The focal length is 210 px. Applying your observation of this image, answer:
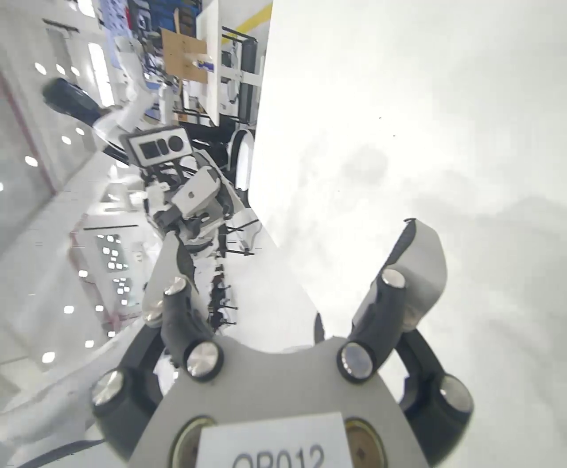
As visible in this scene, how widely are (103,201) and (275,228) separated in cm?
589.2

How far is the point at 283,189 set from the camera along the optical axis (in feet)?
1.305

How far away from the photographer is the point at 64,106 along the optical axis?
1.162 meters

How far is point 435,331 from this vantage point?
0.177 m

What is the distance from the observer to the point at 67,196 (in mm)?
4180

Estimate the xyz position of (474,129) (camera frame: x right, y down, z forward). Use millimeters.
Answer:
(136, -68, 145)

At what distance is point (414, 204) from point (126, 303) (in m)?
6.399

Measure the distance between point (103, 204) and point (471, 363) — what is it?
6.207 meters

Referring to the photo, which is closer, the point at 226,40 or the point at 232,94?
the point at 226,40

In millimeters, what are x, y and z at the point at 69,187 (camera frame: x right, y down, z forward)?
(-4658, -769, 4209)

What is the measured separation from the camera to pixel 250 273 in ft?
9.789

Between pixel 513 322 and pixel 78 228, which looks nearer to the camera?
pixel 513 322

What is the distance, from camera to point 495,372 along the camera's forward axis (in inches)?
5.70

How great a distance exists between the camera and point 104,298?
4650 millimetres

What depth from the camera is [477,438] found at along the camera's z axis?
0.155 metres

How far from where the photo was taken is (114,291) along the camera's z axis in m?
4.727

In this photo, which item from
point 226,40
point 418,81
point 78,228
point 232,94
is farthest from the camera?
point 78,228

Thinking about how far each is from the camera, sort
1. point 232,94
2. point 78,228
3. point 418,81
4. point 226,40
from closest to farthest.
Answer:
point 418,81 < point 226,40 < point 232,94 < point 78,228

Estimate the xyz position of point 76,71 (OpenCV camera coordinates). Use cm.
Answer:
(-428.1, -308.8, 397.7)

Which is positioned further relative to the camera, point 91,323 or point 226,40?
point 91,323

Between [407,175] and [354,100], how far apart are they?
4.49 inches

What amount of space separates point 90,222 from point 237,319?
13.123 feet

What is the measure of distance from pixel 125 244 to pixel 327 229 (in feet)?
19.195
